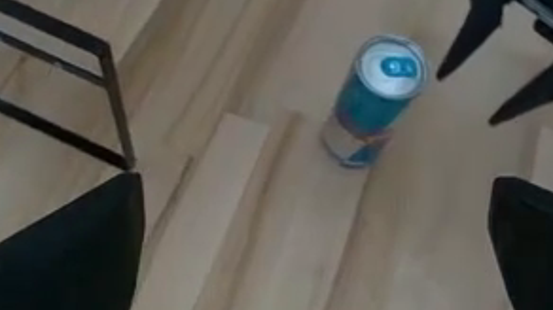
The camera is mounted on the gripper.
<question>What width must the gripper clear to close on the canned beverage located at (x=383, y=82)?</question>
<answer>Somewhere near 4 cm.</answer>
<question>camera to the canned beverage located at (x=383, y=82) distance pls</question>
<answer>Roughly 42 cm from the viewpoint.</answer>
